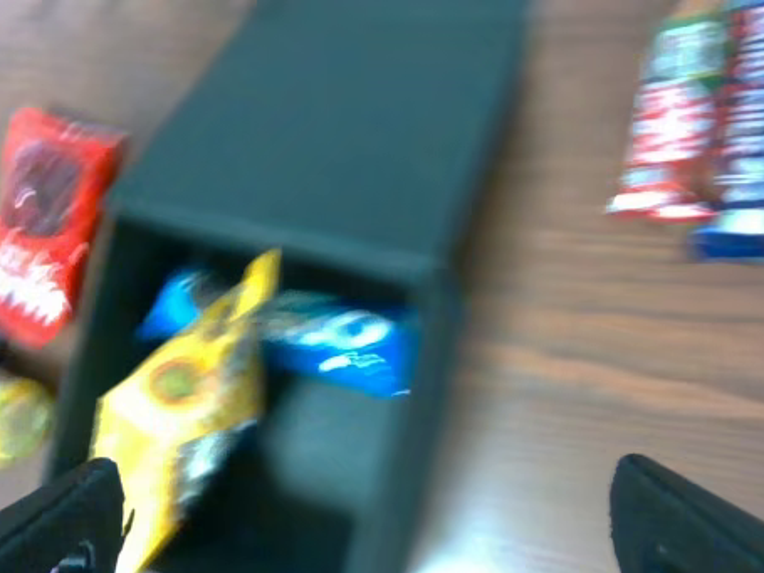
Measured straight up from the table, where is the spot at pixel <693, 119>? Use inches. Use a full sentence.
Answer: Relative to the table, the height of the spot at pixel <693, 119> is 0.8 inches.
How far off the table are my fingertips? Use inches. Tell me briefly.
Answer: The fingertips are 8.4 inches off the table.
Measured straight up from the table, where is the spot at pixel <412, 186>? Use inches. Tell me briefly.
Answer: The spot at pixel <412, 186> is 2.3 inches above the table.
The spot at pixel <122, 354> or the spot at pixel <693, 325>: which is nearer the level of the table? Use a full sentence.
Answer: Of the spot at pixel <122, 354> and the spot at pixel <693, 325>, the spot at pixel <693, 325> is lower.
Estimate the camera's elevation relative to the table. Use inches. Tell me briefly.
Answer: The lens's height over the table is 12.0 inches.
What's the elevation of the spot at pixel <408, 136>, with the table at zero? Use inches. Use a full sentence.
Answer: Measured up from the table, the spot at pixel <408, 136> is at 1.7 inches.
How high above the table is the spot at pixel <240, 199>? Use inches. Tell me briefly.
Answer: The spot at pixel <240, 199> is 2.7 inches above the table.
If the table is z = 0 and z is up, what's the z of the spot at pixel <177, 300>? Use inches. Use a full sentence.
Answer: Measured up from the table, the spot at pixel <177, 300> is at 1.8 inches.
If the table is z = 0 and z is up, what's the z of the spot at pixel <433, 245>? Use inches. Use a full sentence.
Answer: Measured up from the table, the spot at pixel <433, 245> is at 3.0 inches.
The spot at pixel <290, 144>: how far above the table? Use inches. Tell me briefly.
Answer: The spot at pixel <290, 144> is 2.0 inches above the table.
